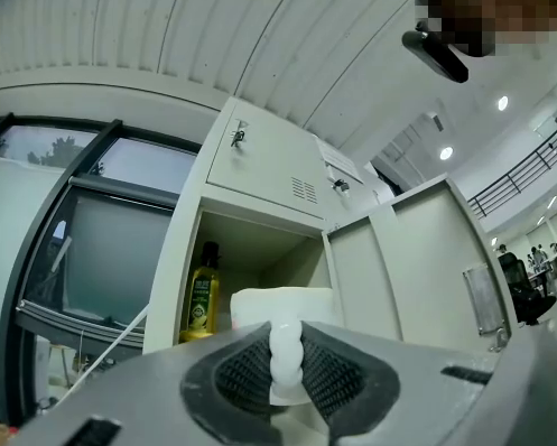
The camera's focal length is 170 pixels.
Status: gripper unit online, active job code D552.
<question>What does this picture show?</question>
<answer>A gripper holds a white object in front of an open metal locker with a bottle inside, in a bright indoor space with windows and a white ceiling.</answer>
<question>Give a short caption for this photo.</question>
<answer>Gripper at an open locker</answer>
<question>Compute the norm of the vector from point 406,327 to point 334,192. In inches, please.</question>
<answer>14.8 inches</answer>
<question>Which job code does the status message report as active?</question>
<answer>The active job code is D552.</answer>
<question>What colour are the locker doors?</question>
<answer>Pale grey or off-white</answer>
